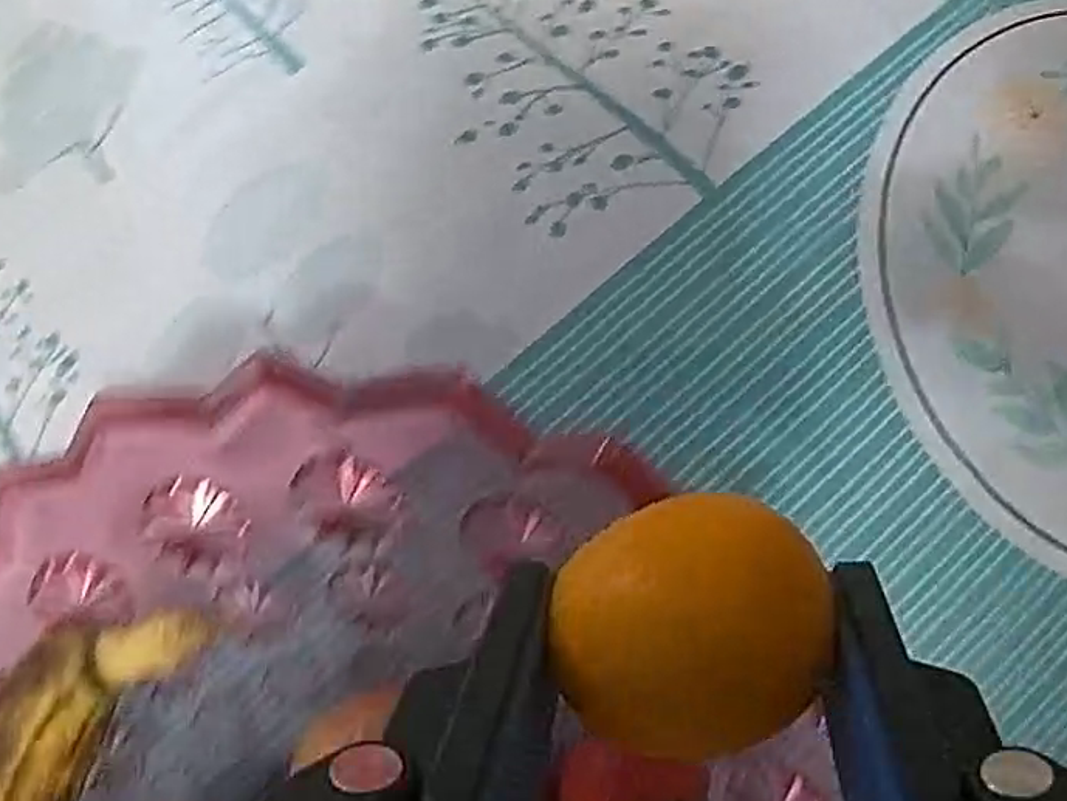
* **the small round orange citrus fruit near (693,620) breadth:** 3.3 cm
